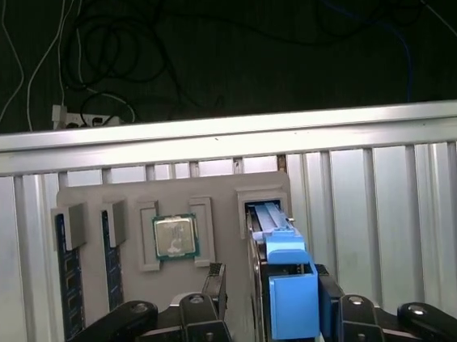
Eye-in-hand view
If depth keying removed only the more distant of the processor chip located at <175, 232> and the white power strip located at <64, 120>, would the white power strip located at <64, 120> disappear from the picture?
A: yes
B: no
A: yes
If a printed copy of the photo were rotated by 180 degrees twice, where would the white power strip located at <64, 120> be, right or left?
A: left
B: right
A: left
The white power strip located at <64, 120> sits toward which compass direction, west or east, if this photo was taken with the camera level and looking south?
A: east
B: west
A: east
